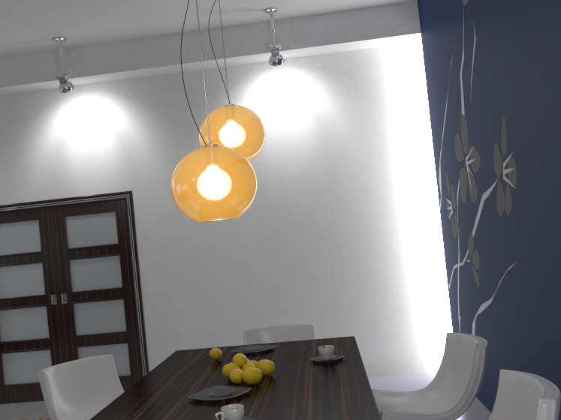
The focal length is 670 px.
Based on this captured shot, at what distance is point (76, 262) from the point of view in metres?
6.76

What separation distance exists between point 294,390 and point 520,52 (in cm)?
208

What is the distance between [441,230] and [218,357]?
3464 mm

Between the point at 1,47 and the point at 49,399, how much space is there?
153 inches

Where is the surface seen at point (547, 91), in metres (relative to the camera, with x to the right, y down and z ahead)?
(1.23, -0.55, 3.17)

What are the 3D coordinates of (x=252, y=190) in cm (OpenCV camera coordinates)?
(-11, -8, 269)

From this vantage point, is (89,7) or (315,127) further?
(315,127)

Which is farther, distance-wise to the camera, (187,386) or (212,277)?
(212,277)

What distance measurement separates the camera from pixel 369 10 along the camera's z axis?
6.33 metres

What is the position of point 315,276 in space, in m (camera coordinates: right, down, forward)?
(0.35, 0.65, 6.56)

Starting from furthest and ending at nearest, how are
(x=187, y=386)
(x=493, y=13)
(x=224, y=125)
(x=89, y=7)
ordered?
(x=89, y=7) > (x=493, y=13) > (x=224, y=125) > (x=187, y=386)

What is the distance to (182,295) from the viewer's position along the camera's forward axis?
6639mm

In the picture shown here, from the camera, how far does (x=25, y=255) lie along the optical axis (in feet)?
22.2

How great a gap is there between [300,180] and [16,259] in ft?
10.0

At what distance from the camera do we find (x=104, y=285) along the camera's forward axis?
6732mm

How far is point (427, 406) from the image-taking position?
3.56 m

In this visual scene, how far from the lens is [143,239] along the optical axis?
6683 millimetres

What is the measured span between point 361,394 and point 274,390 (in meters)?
0.40

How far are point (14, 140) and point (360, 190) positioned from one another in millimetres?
3586

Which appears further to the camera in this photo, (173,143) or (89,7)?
(173,143)

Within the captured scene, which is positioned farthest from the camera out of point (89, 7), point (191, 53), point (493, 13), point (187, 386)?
point (191, 53)

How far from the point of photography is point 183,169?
264 centimetres

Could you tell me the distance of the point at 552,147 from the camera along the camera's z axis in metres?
3.17
